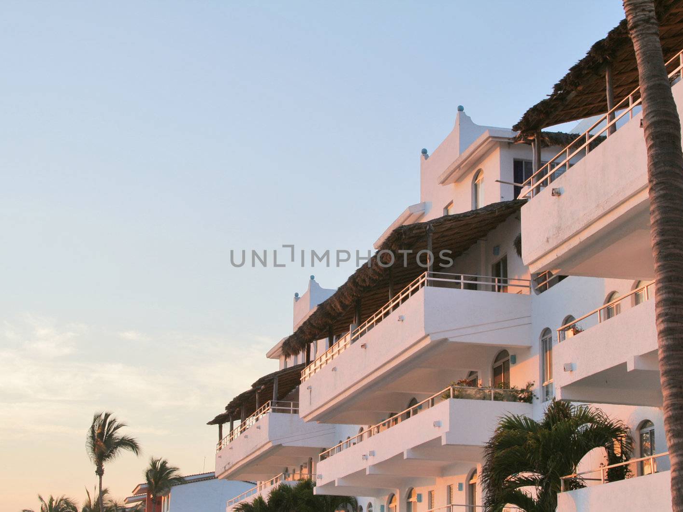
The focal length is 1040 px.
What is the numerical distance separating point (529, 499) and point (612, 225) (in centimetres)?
514

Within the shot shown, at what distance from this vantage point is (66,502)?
7284 centimetres

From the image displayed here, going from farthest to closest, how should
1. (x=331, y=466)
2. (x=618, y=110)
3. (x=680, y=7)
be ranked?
(x=331, y=466) → (x=618, y=110) → (x=680, y=7)

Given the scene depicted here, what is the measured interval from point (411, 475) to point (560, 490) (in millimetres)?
11945

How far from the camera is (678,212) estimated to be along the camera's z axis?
990 cm

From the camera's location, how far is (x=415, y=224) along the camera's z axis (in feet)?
80.9

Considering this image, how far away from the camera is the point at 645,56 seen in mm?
10450

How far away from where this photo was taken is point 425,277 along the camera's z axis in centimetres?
2472

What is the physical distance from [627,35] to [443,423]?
9.83m

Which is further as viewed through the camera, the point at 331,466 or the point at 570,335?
the point at 331,466

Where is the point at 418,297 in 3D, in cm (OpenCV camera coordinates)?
(180, 96, 2425)

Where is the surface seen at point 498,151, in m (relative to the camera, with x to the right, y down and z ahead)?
(4.21, -2.80, 27.88)

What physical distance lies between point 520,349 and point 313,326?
11.3 metres

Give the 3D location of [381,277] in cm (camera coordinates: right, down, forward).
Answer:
(107, 57, 2767)

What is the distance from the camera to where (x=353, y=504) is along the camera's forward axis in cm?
3913

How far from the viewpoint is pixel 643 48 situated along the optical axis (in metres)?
10.5

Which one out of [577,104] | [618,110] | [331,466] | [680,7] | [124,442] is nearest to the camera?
[680,7]

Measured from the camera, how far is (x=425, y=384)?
1142 inches

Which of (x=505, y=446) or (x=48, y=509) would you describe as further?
(x=48, y=509)

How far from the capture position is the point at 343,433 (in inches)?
1614

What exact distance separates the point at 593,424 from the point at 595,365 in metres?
1.90

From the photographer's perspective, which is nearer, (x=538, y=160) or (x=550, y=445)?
(x=550, y=445)

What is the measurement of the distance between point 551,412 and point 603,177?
16.1ft
